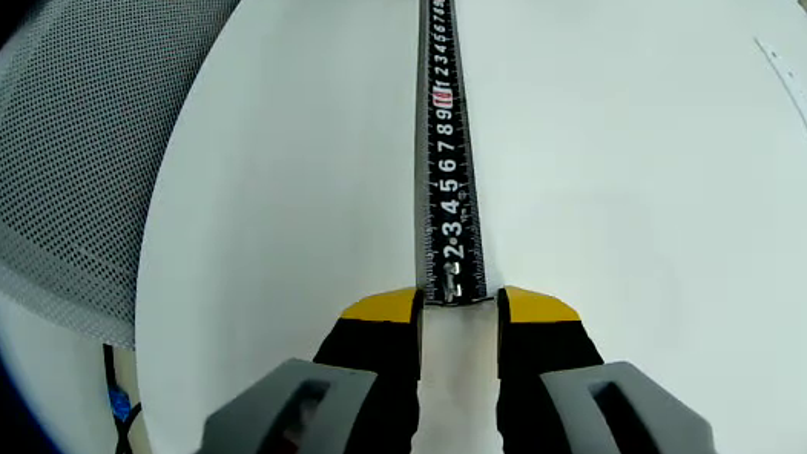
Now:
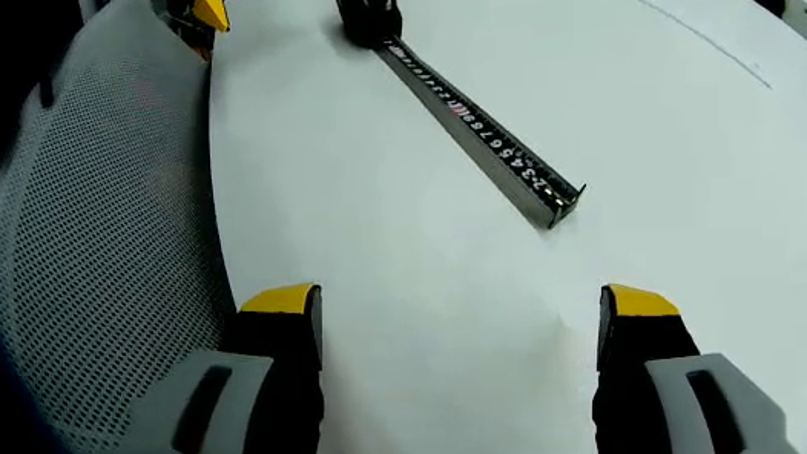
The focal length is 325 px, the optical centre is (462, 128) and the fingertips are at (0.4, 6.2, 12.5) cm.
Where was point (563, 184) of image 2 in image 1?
[473, 247]
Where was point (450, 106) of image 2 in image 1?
[435, 85]
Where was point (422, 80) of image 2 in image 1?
[434, 40]
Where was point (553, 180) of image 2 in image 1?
[468, 235]
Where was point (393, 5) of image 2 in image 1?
out of view
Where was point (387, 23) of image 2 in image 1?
out of view
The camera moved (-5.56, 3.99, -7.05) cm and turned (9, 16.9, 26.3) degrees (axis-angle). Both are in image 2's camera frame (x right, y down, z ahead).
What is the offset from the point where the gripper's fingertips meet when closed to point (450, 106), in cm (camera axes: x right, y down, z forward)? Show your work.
In image 1: (435, 85)
Lens distortion: small
Without the rotation = (435, 85) rotated by (-9, -16.9, -26.3) degrees = (331, 174)
Parallax in x = 331 - 450 = -119 px
Pixels from centre = 331 - 462 = -131 px
Depth = (focal length * move right - pixels from centre * move ahead) / parallax = (325 * (-5.56) - (-131) * (-7.05)) / (-119) = (-1807 - 923.55) / (-119) = -2730.55 / (-119) = 22.9 cm
Right of the camera = (x - centre x) * depth / focal length = (450 - 462) * 22.9 / 325 = -0.8 cm
Down from the camera = (y - centre y) * depth / focal length = (106 - 128) * 22.9 / 325 = -1.6 cm
From the fingertips = (right, down, depth) - fingertips = (-0.8, -1.6, 22.9) - (0.4, 6.2, 12.5) = (-1.2, -7.8, 10.4) cm
Between the fingers? no
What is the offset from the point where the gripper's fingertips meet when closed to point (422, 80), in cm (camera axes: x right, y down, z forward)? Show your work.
In image 1: (434, 40)
Lens distortion: small
Without the rotation = (434, 40) rotated by (-9, -16.9, -26.3) degrees = (309, 132)
Parallax in x = 309 - 422 = -113 px
Pixels from centre = 309 - 462 = -153 px
Depth = (focal length * move right - pixels from centre * move ahead) / parallax = (325 * (-5.56) - (-153) * (-7.05)) / (-113) = (-1807 - 1078.65) / (-113) = -2885.65 / (-113) = 25.5 cm
Right of the camera = (x - centre x) * depth / focal length = (422 - 462) * 25.5 / 325 = -3.1 cm
Down from the camera = (y - centre y) * depth / focal length = (80 - 128) * 25.5 / 325 = -3.8 cm
From the fingertips = (right, down, depth) - fingertips = (-3.1, -3.8, 25.5) - (0.4, 6.2, 12.5) = (-3.5, -10.0, 13.0) cm
Between the fingers? no
